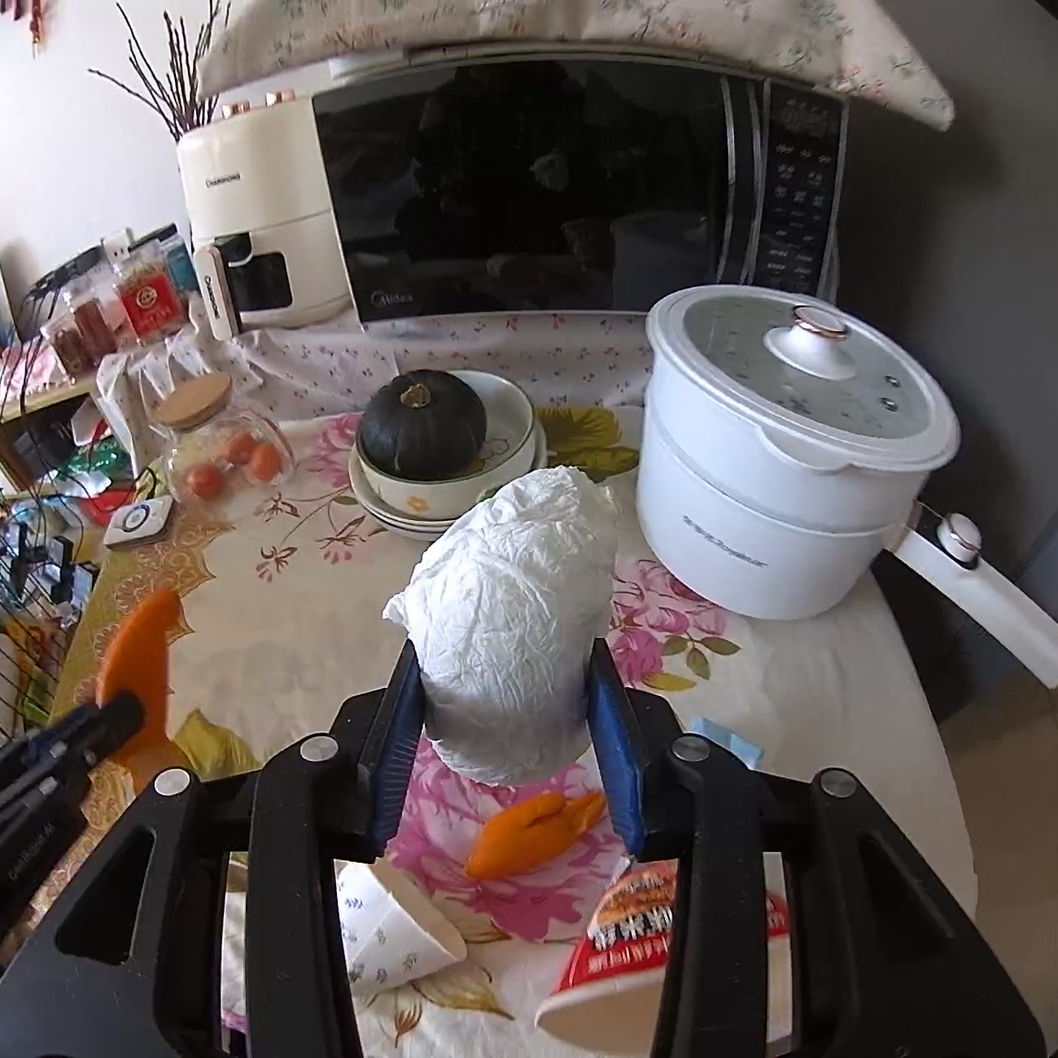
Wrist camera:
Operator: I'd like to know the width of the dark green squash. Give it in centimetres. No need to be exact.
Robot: 10
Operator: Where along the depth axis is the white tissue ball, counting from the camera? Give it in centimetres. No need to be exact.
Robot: 10
